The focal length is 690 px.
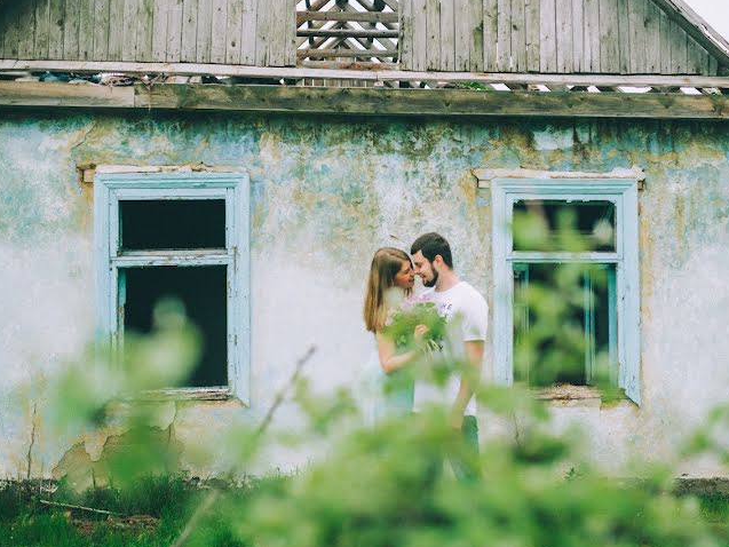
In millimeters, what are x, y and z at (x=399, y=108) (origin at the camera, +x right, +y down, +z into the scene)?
(259, -1195, 4972)

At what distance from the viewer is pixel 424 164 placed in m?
5.10

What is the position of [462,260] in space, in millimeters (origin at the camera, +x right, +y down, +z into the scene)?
(735, -98, 5109)

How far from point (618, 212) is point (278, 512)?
4.83 meters

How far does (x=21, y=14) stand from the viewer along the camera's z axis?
17.0 feet

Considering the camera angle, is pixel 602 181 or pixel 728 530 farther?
pixel 602 181

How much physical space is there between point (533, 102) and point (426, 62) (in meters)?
0.91

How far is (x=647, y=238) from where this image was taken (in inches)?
204

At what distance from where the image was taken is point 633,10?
5371 millimetres

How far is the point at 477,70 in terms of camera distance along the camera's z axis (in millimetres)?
5331

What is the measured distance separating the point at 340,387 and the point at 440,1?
16.1 feet

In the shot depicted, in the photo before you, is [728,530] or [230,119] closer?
[728,530]

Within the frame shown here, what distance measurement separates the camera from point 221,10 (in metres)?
5.25

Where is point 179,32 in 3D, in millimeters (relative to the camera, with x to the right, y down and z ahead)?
(-1383, -1804, 5227)

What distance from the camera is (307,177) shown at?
507 centimetres

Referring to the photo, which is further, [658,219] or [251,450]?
[658,219]

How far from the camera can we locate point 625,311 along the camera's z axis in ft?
16.9

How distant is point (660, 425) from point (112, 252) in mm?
4243

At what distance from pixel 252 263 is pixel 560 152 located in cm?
245

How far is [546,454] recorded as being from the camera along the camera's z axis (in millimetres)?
1047

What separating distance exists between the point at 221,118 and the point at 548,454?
174 inches
